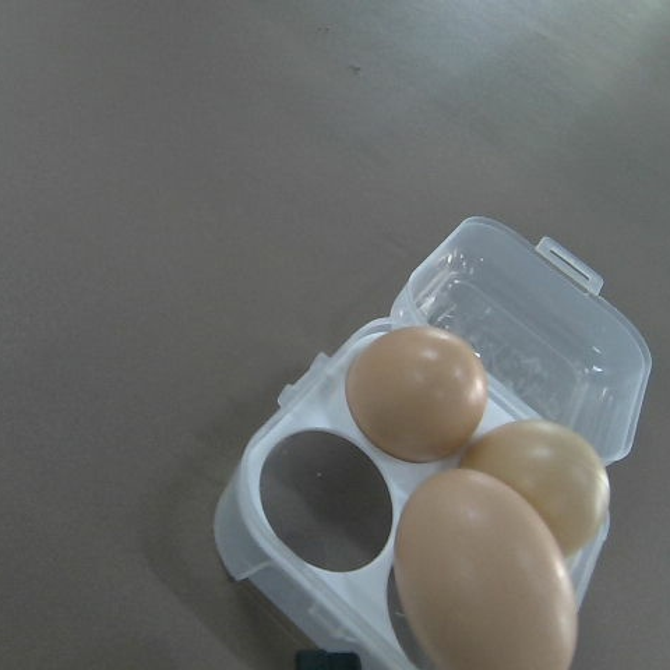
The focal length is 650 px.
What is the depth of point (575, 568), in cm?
19.0
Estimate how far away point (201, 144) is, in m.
0.305
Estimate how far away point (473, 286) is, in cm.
30.9
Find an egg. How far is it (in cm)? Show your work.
Position in the image: (485, 589)
Edge pixels: (395, 569), (566, 569)
Apparent size = 566 - 395 = 171 px
True size ~ 4.1 cm
Distance from the camera = focal length * true size / apparent size = 650 * 4.1 / 171 = 15.6 cm
